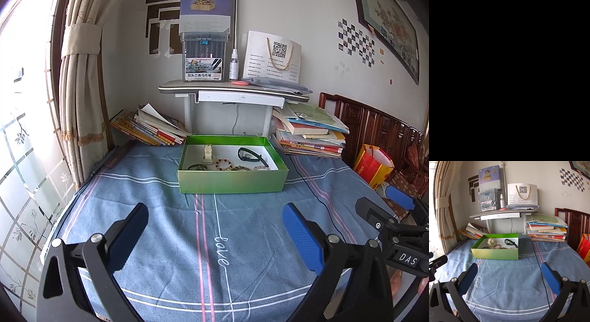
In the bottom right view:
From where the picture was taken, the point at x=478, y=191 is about 60.0 centimeters away.
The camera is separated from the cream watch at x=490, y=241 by 51.9 centimeters.
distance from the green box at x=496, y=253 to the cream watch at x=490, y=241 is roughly 14.7 centimeters
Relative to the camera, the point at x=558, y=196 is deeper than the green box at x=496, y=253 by 15.4 centimeters.
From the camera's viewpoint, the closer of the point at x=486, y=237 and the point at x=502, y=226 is the point at x=486, y=237.
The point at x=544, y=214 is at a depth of 58.3 centimeters.
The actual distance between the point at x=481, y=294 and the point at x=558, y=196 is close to 96.5 centimeters.
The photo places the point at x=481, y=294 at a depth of 23.7 centimeters.
